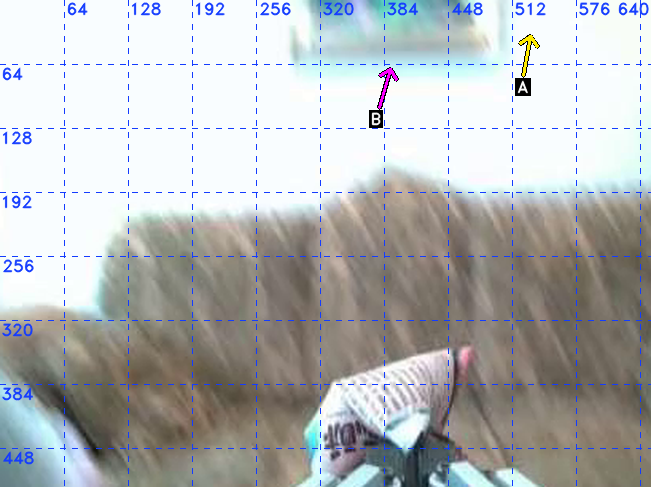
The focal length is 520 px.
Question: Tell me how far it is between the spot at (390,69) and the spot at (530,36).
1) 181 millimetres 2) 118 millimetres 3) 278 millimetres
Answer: 3)

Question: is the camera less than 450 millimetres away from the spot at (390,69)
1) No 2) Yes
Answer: 1)

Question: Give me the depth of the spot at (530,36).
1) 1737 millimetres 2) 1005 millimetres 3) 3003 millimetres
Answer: 2)

